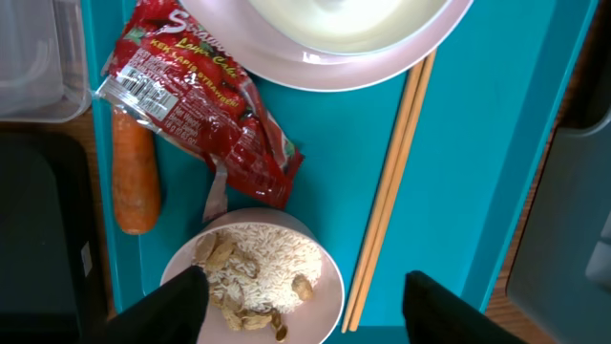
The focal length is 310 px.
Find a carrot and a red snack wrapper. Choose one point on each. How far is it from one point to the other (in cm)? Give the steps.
Carrot: pixel (136, 194), depth ≈ 19.2 cm
Red snack wrapper: pixel (179, 82), depth ≈ 18.2 cm
Offset in the image plane ≈ 7.3 cm
Depth offset = 19.2 - 18.2 = 1.0 cm
Straight-line distance = √(offset in the image plane² + depth offset²) = √(7.3² + 1.0²) = 7.4 cm
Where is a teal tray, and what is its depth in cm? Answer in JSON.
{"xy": [508, 53], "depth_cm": 20.7}
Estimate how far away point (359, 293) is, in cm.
25.8
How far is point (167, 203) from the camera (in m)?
0.22
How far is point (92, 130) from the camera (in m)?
0.20
